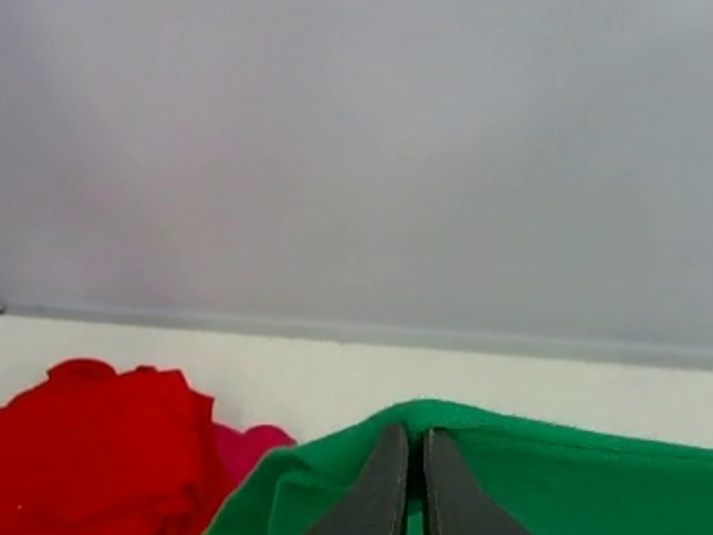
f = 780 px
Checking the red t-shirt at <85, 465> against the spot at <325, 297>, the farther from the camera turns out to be the spot at <325, 297>.
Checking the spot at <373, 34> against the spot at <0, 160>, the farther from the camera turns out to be the spot at <0, 160>.
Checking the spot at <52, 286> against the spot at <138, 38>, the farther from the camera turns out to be the spot at <52, 286>.
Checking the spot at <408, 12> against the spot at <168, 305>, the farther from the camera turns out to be the spot at <168, 305>.
